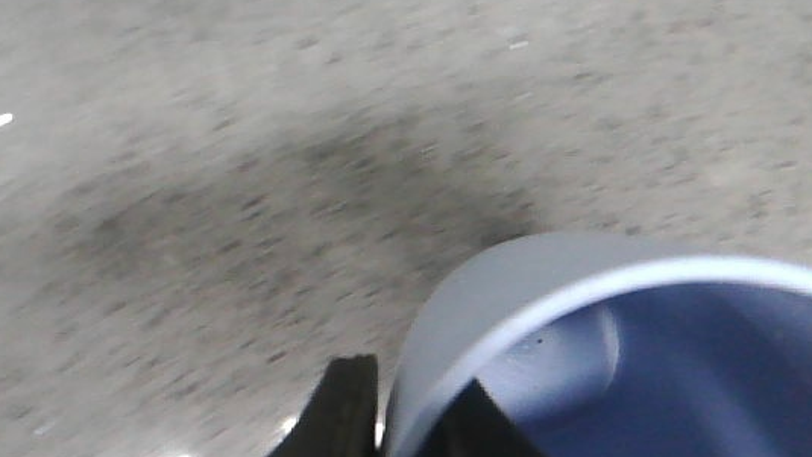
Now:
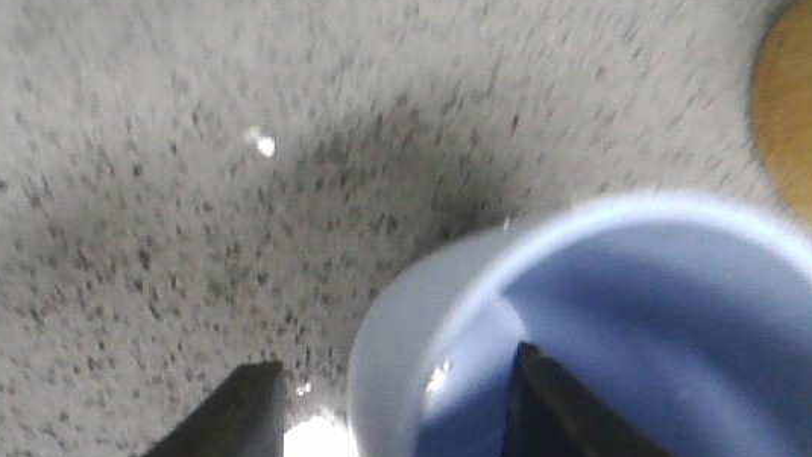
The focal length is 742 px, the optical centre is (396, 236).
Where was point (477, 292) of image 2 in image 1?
moved
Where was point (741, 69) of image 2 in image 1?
out of view
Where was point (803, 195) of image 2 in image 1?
out of view
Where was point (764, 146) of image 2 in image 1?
out of view
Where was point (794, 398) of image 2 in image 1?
out of view
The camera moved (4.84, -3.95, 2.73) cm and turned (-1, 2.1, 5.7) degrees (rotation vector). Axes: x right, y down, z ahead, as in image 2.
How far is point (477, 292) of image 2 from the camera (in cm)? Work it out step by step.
In image 1: it moved, so can't triangulate
Depth by eye ≈ 10.1 cm
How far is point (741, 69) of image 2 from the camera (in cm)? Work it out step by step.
In image 1: out of view, so can't triangulate
Depth by eye ≈ 22.5 cm
